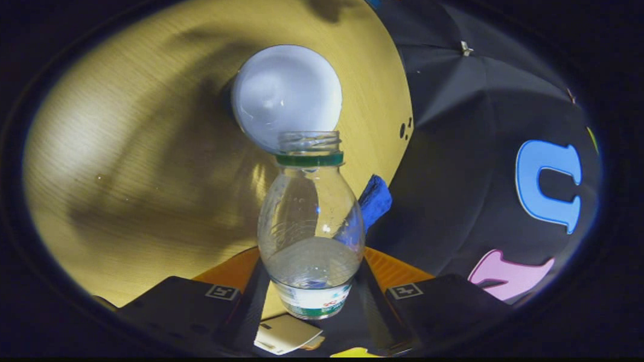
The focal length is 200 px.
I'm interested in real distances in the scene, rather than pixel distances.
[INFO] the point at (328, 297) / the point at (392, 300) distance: 48mm
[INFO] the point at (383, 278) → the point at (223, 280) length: 85mm
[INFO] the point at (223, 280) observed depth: 82mm
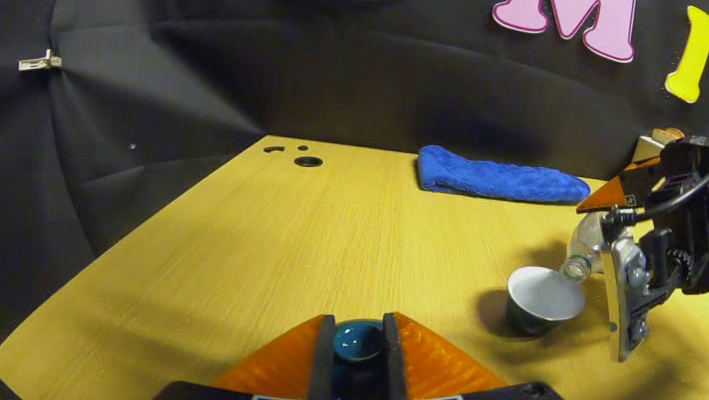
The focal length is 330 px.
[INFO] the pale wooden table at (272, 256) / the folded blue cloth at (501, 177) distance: 475mm
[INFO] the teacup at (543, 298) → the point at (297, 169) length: 455mm
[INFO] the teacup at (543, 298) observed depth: 242mm
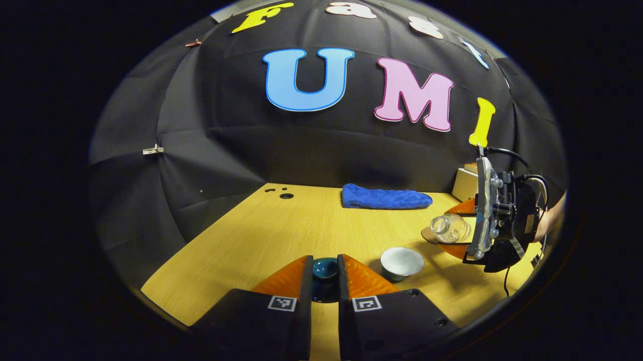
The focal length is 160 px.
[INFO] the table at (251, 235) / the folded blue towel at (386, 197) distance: 499mm
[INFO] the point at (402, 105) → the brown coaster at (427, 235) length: 525mm
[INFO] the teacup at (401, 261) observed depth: 224mm
